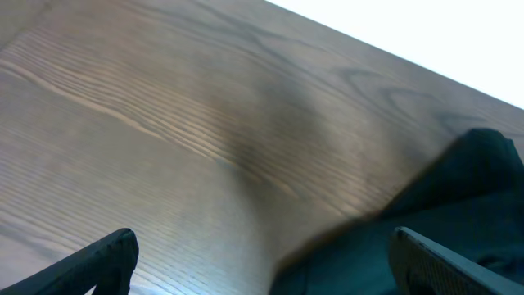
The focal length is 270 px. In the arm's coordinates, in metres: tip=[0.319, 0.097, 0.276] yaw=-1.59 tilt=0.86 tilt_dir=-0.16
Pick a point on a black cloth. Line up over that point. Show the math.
Black cloth: at (481, 233)
Where the gripper would land: (228, 254)
Error right in the picture ≈ 0.333 m
Error up in the picture ≈ 0.028 m
Picture right, in the arm's axes = (cos(yaw), sin(yaw)) = (cos(-1.59), sin(-1.59)) = (-0.019, -1.000)
Picture up, in the arm's axes = (-sin(yaw), cos(yaw)) = (1.000, -0.019)
Move = error right × picture right + error up × picture up = 0.333 × (-0.019, -1.000) + 0.028 × (1.000, -0.019) = (0.022, -0.334) m
Goal = tip + move = (0.319, 0.097) + (0.022, -0.334) = (0.341, -0.237) m
Distance to move = √(0.022² + (-0.334)²) = 0.335 m
Lined up before the move (within 0.02 m)? 0.335 ≥ 0.02, so no
